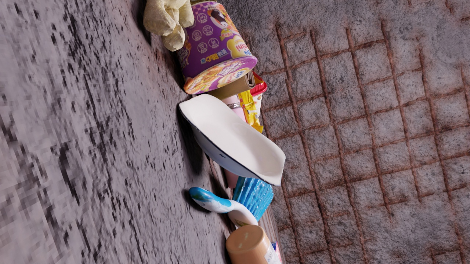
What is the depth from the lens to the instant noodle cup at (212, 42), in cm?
48.0
